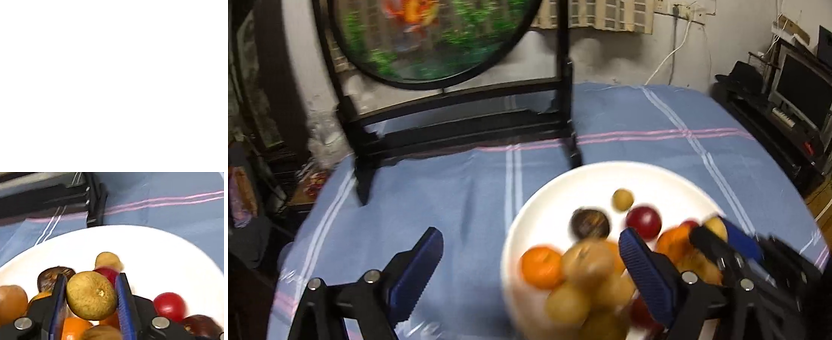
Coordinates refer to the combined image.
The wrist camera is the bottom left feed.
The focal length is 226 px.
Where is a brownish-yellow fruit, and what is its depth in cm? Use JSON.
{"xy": [90, 295], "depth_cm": 10.2}
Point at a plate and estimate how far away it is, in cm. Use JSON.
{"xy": [169, 248], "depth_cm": 21.6}
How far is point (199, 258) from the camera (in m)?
0.187
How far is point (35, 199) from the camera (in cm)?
39.1
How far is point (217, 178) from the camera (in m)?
0.325
